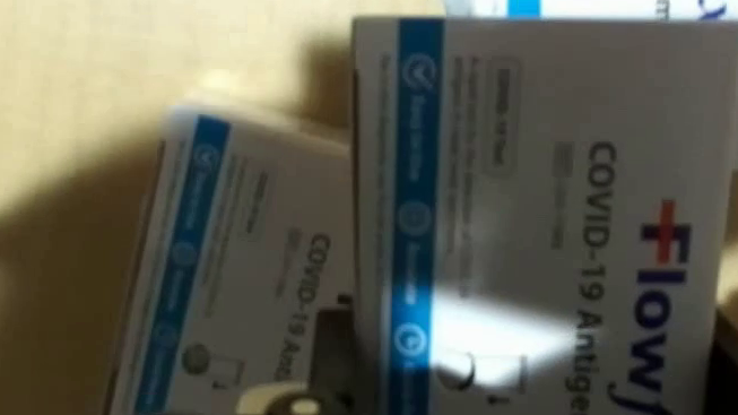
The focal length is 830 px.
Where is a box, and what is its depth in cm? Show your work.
Location: (544, 172)
Endpoints: (357, 272), (716, 278)
Span in the image = sqrt((716 - 357)**2 + (278 - 272)**2) = 359 px
True span ~ 6.1 cm
Distance from the camera = focal length * true span / span in the image = 830 * 6.1 / 359 = 14.1 cm
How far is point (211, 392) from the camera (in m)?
0.213
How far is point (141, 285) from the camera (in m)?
0.206
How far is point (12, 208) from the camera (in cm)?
22.7
